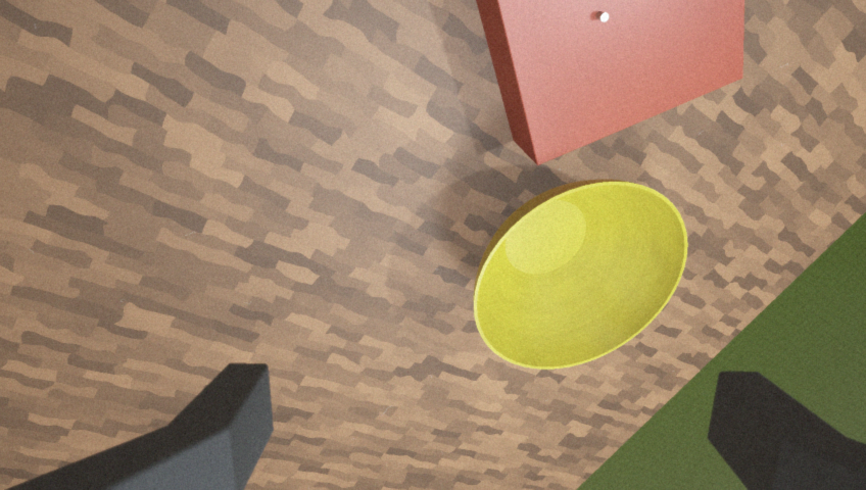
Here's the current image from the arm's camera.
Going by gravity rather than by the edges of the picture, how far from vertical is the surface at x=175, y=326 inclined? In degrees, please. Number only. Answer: 90
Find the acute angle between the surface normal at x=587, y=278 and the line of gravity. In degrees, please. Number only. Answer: 49
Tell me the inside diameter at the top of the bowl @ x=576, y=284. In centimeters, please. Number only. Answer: 16.1
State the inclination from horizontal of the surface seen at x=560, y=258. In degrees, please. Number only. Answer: 0
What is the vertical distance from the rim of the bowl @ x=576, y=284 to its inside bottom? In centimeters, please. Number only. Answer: 6.6
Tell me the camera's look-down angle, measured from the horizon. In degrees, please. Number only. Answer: 55
